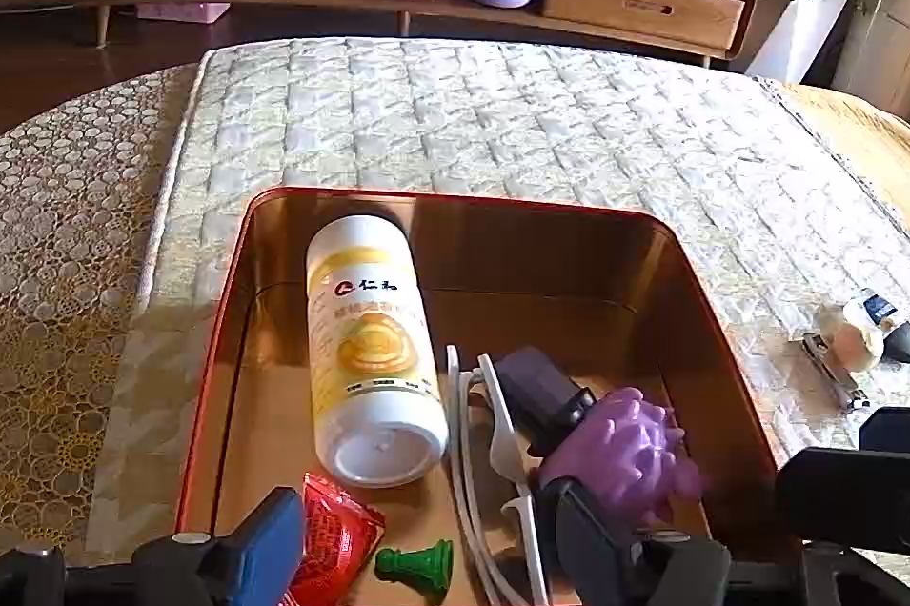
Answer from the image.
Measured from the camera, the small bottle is 9 inches away.
